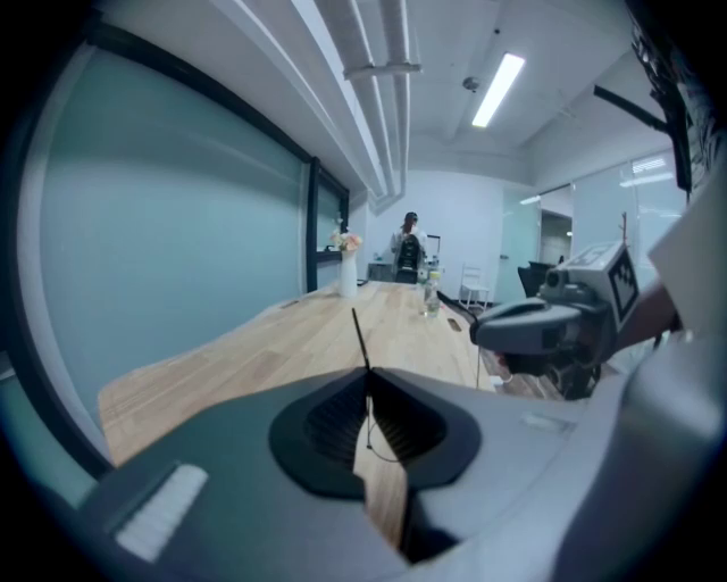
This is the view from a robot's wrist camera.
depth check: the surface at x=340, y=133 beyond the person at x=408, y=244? No
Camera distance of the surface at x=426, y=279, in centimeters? The surface at x=426, y=279 sits about 109.4 centimeters away.
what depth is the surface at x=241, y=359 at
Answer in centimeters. Maybe 33.1 centimeters.
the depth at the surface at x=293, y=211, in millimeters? Maybe 1224 millimeters.
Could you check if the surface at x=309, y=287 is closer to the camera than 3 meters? Yes
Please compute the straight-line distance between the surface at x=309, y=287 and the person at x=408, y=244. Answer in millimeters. About 1329 millimeters apart.
